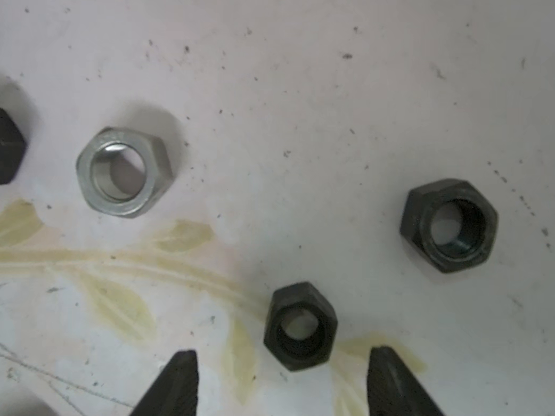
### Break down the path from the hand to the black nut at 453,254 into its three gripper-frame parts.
Looks like 52mm to the right, 17mm up and 24mm forward.

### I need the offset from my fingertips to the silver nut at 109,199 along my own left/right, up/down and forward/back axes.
About 53mm to the left, 31mm up and 30mm forward.

